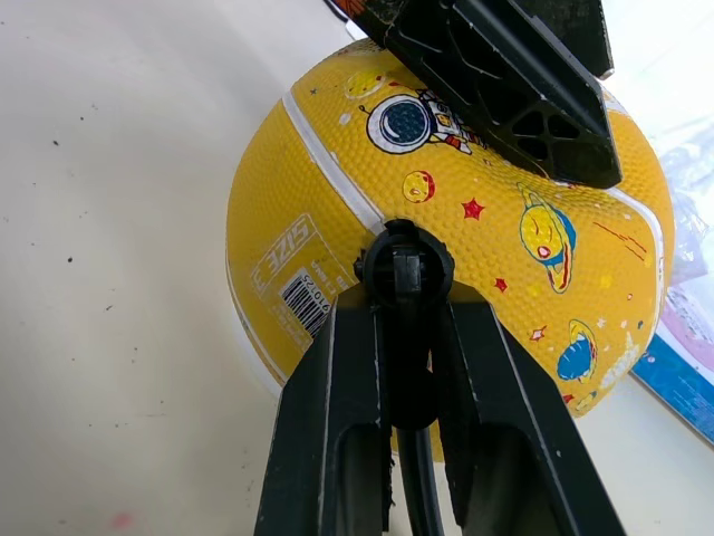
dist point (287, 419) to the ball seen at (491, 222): 6.9cm
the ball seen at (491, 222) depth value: 10.7cm
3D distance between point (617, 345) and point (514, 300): 3.6cm
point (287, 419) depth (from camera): 6.2cm
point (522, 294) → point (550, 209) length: 2.4cm
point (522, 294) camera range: 10.7cm
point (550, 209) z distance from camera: 11.2cm
